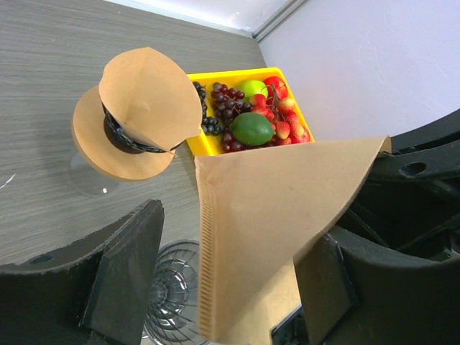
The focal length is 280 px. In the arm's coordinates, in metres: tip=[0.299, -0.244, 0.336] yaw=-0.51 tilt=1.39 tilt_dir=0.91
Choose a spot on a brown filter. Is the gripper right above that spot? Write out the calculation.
Brown filter: pixel (270, 200)
Where the gripper would land: (224, 208)
Error right in the image ≈ 0.001 m
Error up in the image ≈ -0.005 m, after correcting for the viewing angle (in raw pixels, the point is above the landing spot)
Image right, in the arm's axes = (cos(yaw), sin(yaw)) = (cos(-0.51), sin(-0.51)) = (0.873, -0.488)
Image up, in the arm's axes = (-sin(yaw), cos(yaw)) = (0.488, 0.873)
Move = error right * image right + error up * image up = 0.001 * (0.873, -0.488) + (-0.005) * (0.488, 0.873) = (-0.002, -0.005) m
Target = tip + move = (0.299, -0.244) + (-0.002, -0.005) = (0.297, -0.249) m
Distance to move = sqrt((-0.002)^2 + (-0.005)^2) = 0.005 m
Lined up (within 0.02 m)? 0.005 < 0.02, so yes
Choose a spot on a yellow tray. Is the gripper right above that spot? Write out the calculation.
Yellow tray: pixel (203, 145)
Where the gripper would land: (224, 208)
Error right in the image ≈ 0.152 m, after correcting for the viewing angle (in raw pixels, the point is left of the landing spot)
Error up in the image ≈ 0.224 m
Image right, in the arm's axes = (cos(yaw), sin(yaw)) = (cos(-0.51), sin(-0.51)) = (0.873, -0.488)
Image up, in the arm's axes = (-sin(yaw), cos(yaw)) = (0.488, 0.873)
Move = error right * image right + error up * image up = 0.152 * (0.873, -0.488) + 0.224 * (0.488, 0.873) = (0.242, 0.121) m
Target = tip + move = (0.299, -0.244) + (0.242, 0.121) = (0.541, -0.123) m
Distance to move = sqrt(0.242^2 + 0.121^2) = 0.271 m
Lined up (within 0.02 m)? 0.271 >= 0.02, so no
